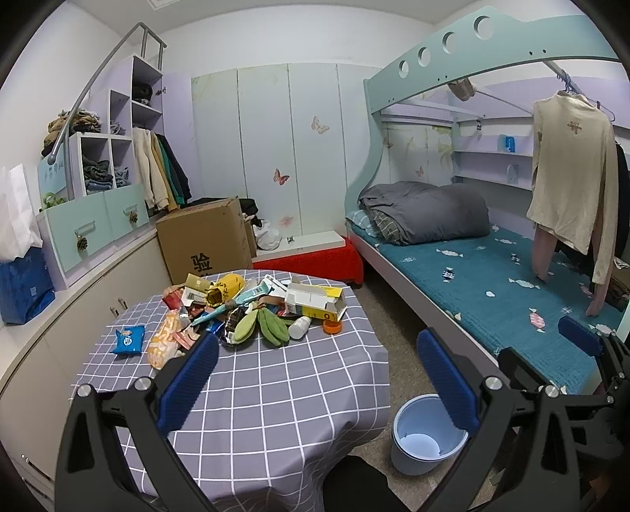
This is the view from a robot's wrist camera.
Is pixel [415, 388] less than 51 centimetres from the camera? Write 1 for yes and 0 for no. -> 0
Camera-to-cardboard box @ [204, 240] range? [centimeters] -> About 116.7 centimetres
Looking at this photo, what's the depth of the grey checked cloth @ [275, 394]? [centimeters] -> About 27.3 centimetres
I'd like to know the distance between the white bottle @ [299, 327] and the cardboard box @ [204, 240]. [centimeters] -> About 100.5 centimetres
closer one? pixel [307, 69] / the blue packet @ [127, 341] -> The blue packet @ [127, 341]
